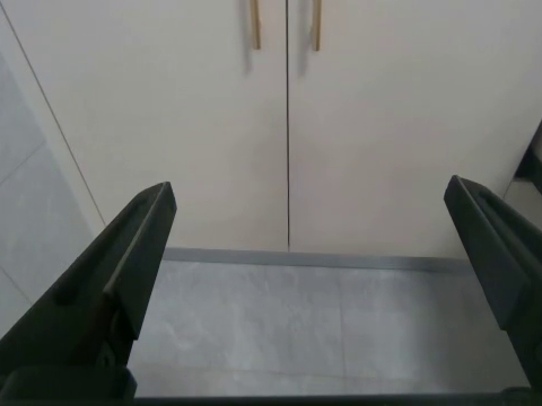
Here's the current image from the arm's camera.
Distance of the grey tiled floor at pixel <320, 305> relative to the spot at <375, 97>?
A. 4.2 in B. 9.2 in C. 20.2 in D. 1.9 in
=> C.
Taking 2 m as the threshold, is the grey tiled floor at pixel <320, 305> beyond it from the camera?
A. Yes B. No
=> B.
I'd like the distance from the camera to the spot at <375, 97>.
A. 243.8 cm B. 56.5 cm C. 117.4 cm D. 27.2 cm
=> B.
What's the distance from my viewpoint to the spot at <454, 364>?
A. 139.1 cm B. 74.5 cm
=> B.
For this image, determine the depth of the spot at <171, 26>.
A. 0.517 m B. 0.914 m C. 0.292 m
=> A.
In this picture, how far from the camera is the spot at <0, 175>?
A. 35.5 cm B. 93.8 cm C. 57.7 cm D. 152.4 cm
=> C.
